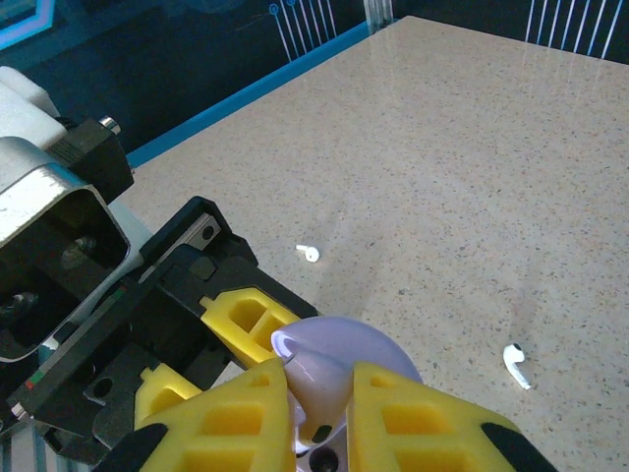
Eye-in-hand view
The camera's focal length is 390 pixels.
Input: How far does the table @ x=413, y=197 lie from the point of view of this shot in cm? Return JSON.
Output: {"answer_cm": 41.9}
Input: Compare the depth of the lid @ x=369, y=344 and pixel x=317, y=186; which is closer to the camera? Return JSON.
Output: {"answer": "lid @ x=369, y=344"}
Input: For this image, determine the depth of pixel x=90, y=121. Report lengths in cm. Return JSON.
Output: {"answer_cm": 10.0}
Input: Which is the closer of the two, pixel x=573, y=31 or pixel x=198, y=101? Return JSON.
Output: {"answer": "pixel x=573, y=31"}
Input: Estimate the distance between the camera and pixel x=210, y=402. Report lengths in cm. Return JSON.
Output: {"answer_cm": 7.1}
Input: Pixel x=52, y=428 is less than 10 centimetres from camera, true? Return JSON.
Output: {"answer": false}
Input: Report the depth value at pixel x=84, y=147. Report lengths in cm. Return JSON.
Output: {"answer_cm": 9.7}
Input: From the lid @ x=369, y=344, how far is the table @ x=413, y=197 in cm? Return JSON.
Output: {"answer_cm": 34.0}
